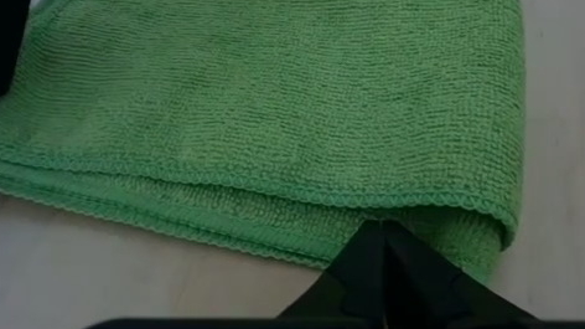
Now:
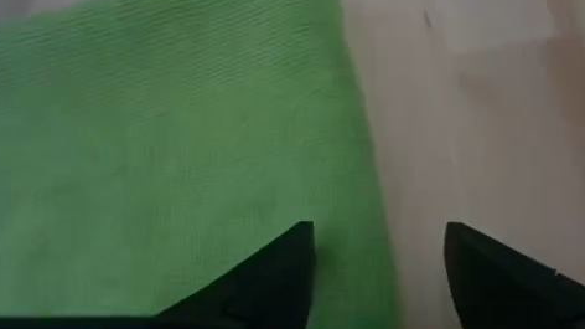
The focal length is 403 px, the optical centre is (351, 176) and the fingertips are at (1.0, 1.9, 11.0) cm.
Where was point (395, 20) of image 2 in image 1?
[570, 28]
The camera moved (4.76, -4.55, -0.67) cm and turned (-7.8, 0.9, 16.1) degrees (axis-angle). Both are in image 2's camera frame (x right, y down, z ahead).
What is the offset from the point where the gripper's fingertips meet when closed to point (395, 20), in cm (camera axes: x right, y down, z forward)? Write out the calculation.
Match in image 1: (570, 28)
Lens distortion: small
Corrected for the turn = (570, 28) rotated by (7.8, -0.9, -16.1) degrees = (517, -95)
Disparity in x = 517 − 395 = 122 px
Pixels from centre = 517 − 351 = 166 px
Depth = (focal length × move right − pixels from centre × move ahead) ÷ disparity = (403 × 4.76 − 166 × (-0.67)) ÷ 122 = (1918.28 − (-111.22)) ÷ 122 = 2029.5 ÷ 122 = 16.6 cm
Right of the camera = (x − centre x) × depth ÷ focal length = (395 − 351) × 16.6 ÷ 403 = 1.8 cm
Down from the camera = (y − centre y) × depth ÷ focal length = (20 − 176) × 16.6 ÷ 403 = -6.4 cm
From the fingertips = (right, down, depth) − fingertips = (1.8, -6.4, 16.6) − (1.0, 1.9, 11.0) = (0.8, -8.3, 5.6) cm
Would closing now pinch that exact spot? no
